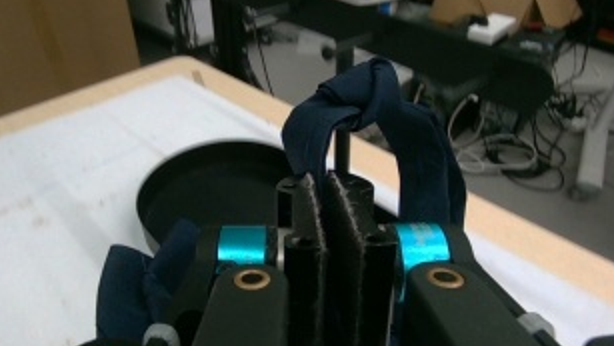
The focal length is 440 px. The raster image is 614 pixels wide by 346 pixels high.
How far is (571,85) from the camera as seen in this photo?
2134 millimetres

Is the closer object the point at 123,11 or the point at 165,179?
the point at 165,179

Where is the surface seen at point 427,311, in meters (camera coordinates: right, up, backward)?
(0.017, -0.020, -0.064)

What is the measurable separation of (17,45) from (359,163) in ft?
5.549

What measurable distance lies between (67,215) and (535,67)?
37.6cm

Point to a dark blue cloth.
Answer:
(373, 113)

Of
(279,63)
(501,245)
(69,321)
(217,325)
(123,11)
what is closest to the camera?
(217,325)

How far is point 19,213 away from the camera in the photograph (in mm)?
381

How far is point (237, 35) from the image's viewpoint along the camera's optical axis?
1.373 metres

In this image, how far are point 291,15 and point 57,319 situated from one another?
0.264 m

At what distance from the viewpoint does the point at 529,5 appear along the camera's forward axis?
7.414 feet

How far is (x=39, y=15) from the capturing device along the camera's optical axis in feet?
5.274

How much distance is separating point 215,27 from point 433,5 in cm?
186.4

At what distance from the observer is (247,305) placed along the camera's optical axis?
0.206 feet

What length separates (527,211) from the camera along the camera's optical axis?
1.452 meters

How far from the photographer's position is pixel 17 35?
1586 mm

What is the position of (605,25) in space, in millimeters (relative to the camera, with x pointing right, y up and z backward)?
(1599, 795, -2494)

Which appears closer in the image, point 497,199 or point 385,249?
point 385,249
